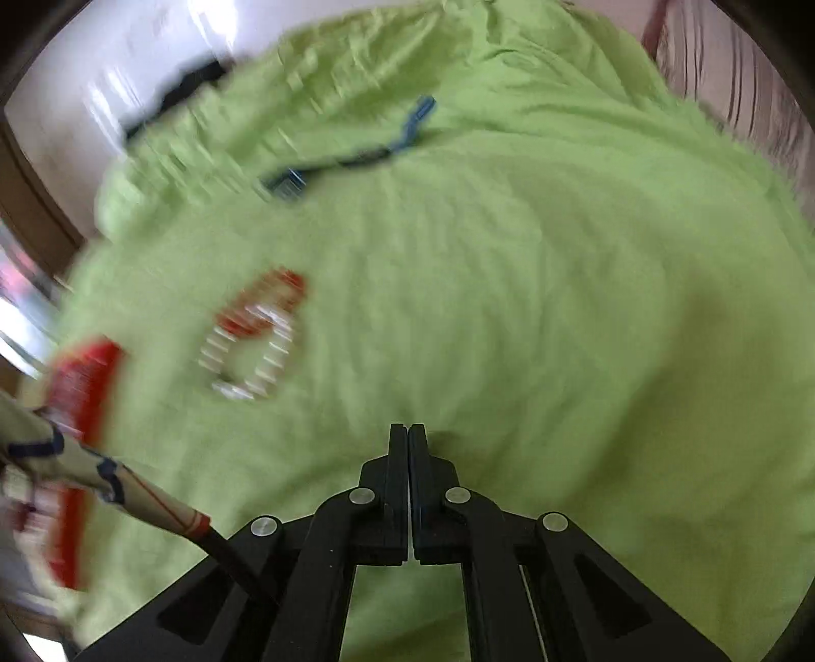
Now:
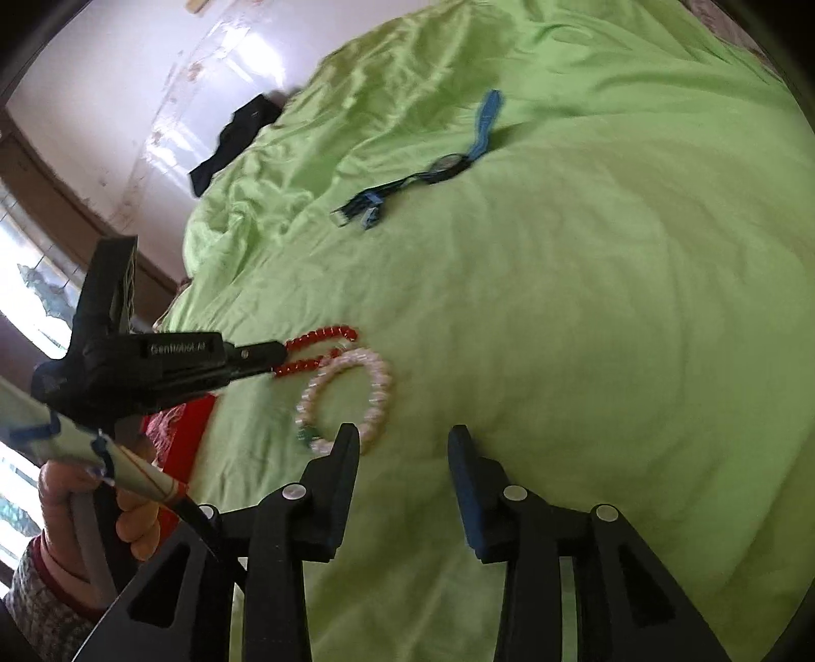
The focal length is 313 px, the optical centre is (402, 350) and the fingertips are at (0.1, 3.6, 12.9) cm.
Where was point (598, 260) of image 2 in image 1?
[481, 249]
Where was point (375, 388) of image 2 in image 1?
[282, 344]
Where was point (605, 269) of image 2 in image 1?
[486, 256]
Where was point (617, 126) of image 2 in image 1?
[529, 145]
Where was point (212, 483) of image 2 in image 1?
[120, 430]
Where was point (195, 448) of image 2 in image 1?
[99, 395]
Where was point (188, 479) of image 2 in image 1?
[93, 426]
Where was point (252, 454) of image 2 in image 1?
[161, 402]
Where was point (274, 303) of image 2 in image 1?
[188, 264]
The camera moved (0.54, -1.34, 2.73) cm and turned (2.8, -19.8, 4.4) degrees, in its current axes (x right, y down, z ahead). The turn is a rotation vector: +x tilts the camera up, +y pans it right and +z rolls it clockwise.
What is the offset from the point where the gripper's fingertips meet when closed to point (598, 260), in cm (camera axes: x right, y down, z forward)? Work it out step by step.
Match in image 1: (481, 249)
Lens distortion: too large to triangulate
Depth ≈ 11.8 cm
Right of the camera ≈ 9.0 cm
Down from the camera ≈ -4.1 cm
From the fingertips = (right, down, depth) − fingertips = (9.0, -4.1, 11.8) − (0.1, 3.6, 12.9) = (8.9, -7.7, -1.1) cm
Would closing now pinch that exact spot? no
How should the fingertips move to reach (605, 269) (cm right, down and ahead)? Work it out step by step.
Match in image 1: (486, 256)
Lens distortion: too large to triangulate
Depth ≈ 11.4 cm
Right of the camera ≈ 9.0 cm
Down from the camera ≈ -3.6 cm
From the fingertips = (right, down, depth) − fingertips = (9.0, -3.6, 11.4) − (0.1, 3.6, 12.9) = (8.9, -7.2, -1.5) cm
Would closing now pinch that exact spot? no
